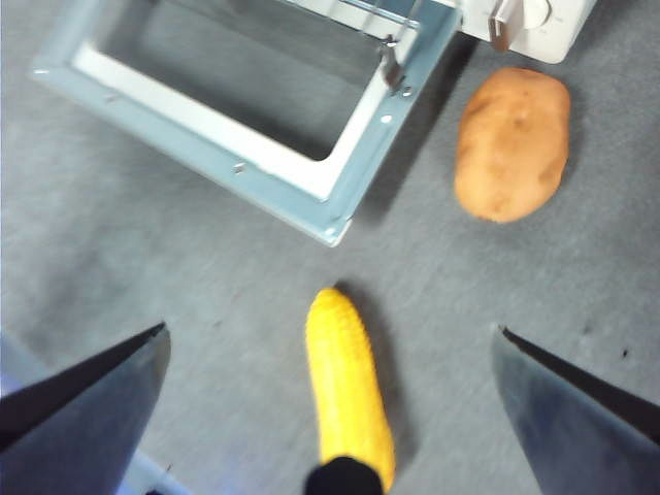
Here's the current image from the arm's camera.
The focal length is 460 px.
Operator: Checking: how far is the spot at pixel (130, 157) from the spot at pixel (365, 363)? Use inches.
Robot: 10.4 inches
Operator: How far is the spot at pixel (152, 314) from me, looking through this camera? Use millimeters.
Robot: 376 millimeters
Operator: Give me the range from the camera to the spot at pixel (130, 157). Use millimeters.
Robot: 397 millimeters
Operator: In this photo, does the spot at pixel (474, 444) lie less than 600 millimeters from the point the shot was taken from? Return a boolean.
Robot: true
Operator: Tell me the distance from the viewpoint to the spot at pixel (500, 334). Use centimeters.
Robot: 12.9 centimeters
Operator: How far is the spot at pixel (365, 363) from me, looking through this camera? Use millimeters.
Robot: 299 millimeters
